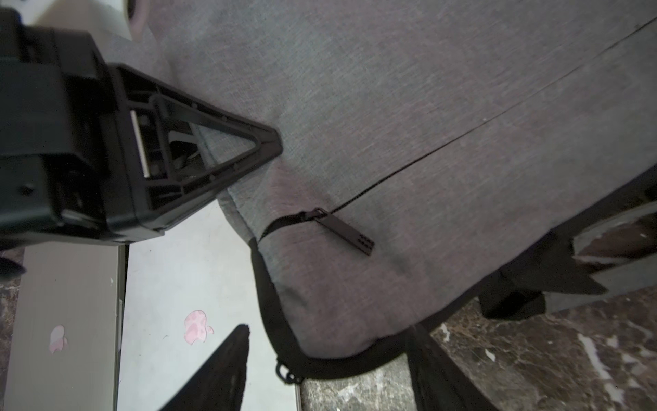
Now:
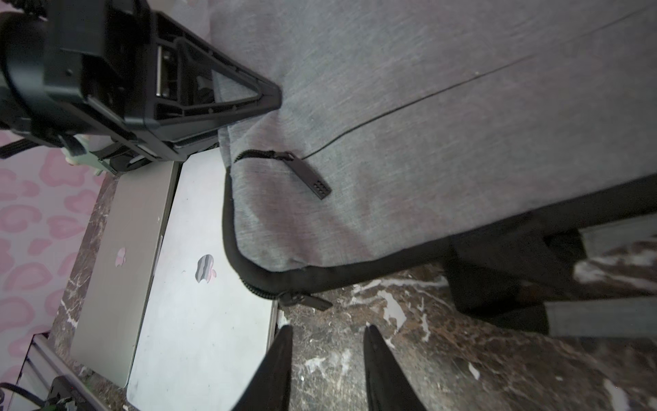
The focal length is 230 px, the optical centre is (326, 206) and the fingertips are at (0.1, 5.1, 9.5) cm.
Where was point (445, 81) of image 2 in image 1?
[460, 127]
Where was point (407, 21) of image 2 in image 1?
[413, 67]
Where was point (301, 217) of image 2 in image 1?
[352, 281]
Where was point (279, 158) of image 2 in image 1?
[311, 218]
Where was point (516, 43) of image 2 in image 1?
[504, 91]
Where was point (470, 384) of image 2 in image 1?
[489, 366]
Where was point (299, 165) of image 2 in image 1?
[334, 222]
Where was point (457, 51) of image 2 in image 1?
[464, 99]
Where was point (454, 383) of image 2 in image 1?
[477, 370]
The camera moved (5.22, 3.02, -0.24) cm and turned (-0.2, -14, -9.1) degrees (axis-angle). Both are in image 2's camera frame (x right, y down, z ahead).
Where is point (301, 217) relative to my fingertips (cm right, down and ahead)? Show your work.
Match in image 1: (352, 281)
Lens distortion: small
Corrected for the turn = (352, 281) rotated by (0.2, 14, 9.1) degrees = (398, 292)
Shift in x = 398 - 301 = 97 px
Pixels from centre = 398 - 326 = 72 px
Depth = (focal length × move right - pixels from centre × move ahead) / shift = (230 × 5.22 - 72 × (-0.24)) / 97 = (1200.6 - (-17.28)) / 97 = 1217.88 / 97 = 12.6 cm
Right of the camera = (x - centre x) × depth / focal length = (301 - 326) × 12.6 / 230 = -1.4 cm
Down from the camera = (y - centre y) × depth / focal length = (217 - 206) × 12.6 / 230 = 0.6 cm
From the fingertips = (right, down, depth) - fingertips = (-1.4, 0.6, 12.6) - (0.1, 5.1, 9.5) = (-1.5, -4.5, 3.1) cm
Would the fingertips close on that exact spot? no
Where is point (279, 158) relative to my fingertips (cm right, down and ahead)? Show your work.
Match in image 1: (311, 218)
Lens distortion: small
Corrected for the turn = (311, 218) rotated by (0.2, 14, 9.1) degrees = (366, 219)
Shift in x = 366 - 279 = 87 px
Pixels from centre = 366 - 326 = 40 px
Depth = (focal length × move right - pixels from centre × move ahead) / shift = (230 × 5.22 - 40 × (-0.24)) / 87 = (1200.6 - (-9.6)) / 87 = 1210.2 / 87 = 13.9 cm
Right of the camera ≈ -2.8 cm
Down from the camera ≈ -2.7 cm
From the fingertips = (right, down, depth) - fingertips = (-2.8, -2.7, 13.9) - (0.1, 5.1, 9.5) = (-2.9, -7.8, 4.4) cm
Would the fingertips close on that exact spot? no
